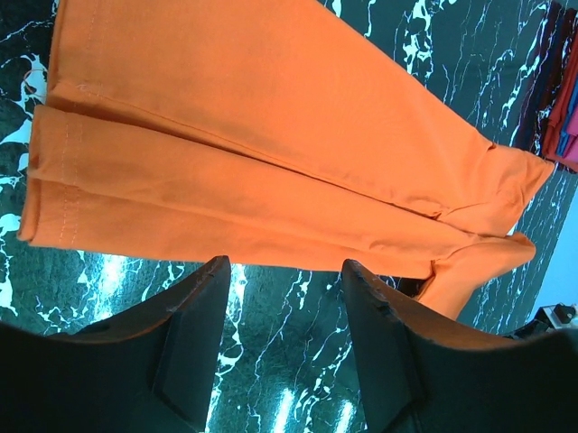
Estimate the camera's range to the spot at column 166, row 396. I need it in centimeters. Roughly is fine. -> About 8 centimeters.
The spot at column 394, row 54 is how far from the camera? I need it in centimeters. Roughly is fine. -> About 31 centimeters.
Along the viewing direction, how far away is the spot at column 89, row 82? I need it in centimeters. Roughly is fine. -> About 17 centimeters.
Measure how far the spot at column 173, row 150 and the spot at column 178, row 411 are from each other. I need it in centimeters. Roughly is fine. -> About 15 centimeters.
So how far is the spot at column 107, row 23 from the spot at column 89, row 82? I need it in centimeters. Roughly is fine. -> About 3 centimeters.
